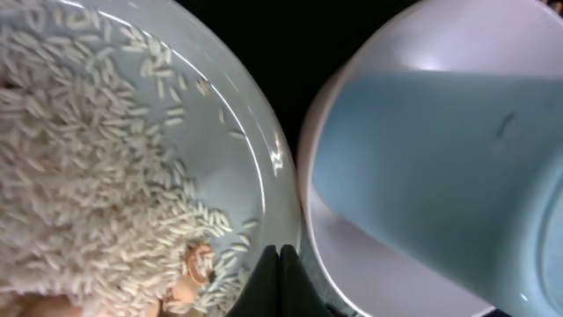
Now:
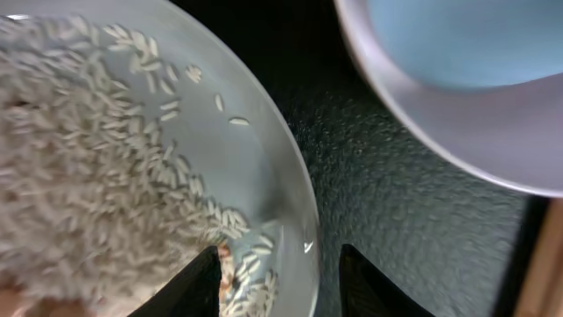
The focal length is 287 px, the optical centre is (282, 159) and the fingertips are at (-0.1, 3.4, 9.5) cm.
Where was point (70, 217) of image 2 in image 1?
[60, 211]
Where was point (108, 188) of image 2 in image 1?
[103, 184]
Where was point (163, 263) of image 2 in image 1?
[151, 259]
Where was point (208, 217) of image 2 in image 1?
[197, 217]
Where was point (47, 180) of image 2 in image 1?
[39, 171]
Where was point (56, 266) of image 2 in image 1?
[42, 260]
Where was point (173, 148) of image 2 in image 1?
[173, 151]
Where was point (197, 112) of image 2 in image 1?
[200, 121]
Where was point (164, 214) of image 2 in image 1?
[157, 212]
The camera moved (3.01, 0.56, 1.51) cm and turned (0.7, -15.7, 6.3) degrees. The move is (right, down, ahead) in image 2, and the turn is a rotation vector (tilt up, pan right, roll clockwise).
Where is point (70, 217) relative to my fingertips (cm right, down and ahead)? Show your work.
Match in image 1: (60, 211)
Lens distortion: small
Without the rotation = (60, 211) rotated by (-0.7, 15.7, -6.3) degrees = (171, 224)
Shift in x = 171 - 70 = 101 px
Pixels from centre = 171 - 282 = -111 px
Depth = (focal length × move right - pixels from centre × move ahead) / shift = (287 × 3.01 - (-111) × 1.51) / 101 = (863.87 - (-167.61)) / 101 = 1031.48 / 101 = 10.2 cm
Right of the camera = (x - centre x) × depth / focal length = (70 - 282) × 10.2 / 287 = -7.5 cm
Down from the camera = (y - centre y) × depth / focal length = (217 - 159) × 10.2 / 287 = 2.1 cm
Offset = (right, down, depth) - fingertips = (-7.5, 2.1, 10.2) - (-0.1, 3.4, 9.5) = (-7.4, -1.3, 0.7) cm
Between the fingers? no
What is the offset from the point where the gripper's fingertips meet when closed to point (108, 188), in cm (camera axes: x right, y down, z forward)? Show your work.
Match in image 1: (103, 184)
Lens distortion: small
Without the rotation = (103, 184) rotated by (-0.7, 15.7, -6.3) degrees = (201, 198)
Shift in x = 201 - 108 = 93 px
Pixels from centre = 201 - 282 = -81 px
Depth = (focal length × move right - pixels from centre × move ahead) / shift = (287 × 3.01 - (-81) × 1.51) / 93 = (863.87 - (-122.31)) / 93 = 986.18 / 93 = 10.6 cm
Right of the camera = (x - centre x) × depth / focal length = (108 - 282) × 10.6 / 287 = -6.4 cm
Down from the camera = (y - centre y) × depth / focal length = (188 - 159) × 10.6 / 287 = 1.1 cm
Offset = (right, down, depth) - fingertips = (-6.4, 1.1, 10.6) - (-0.1, 3.4, 9.5) = (-6.3, -2.3, 1.1) cm
Between the fingers? no
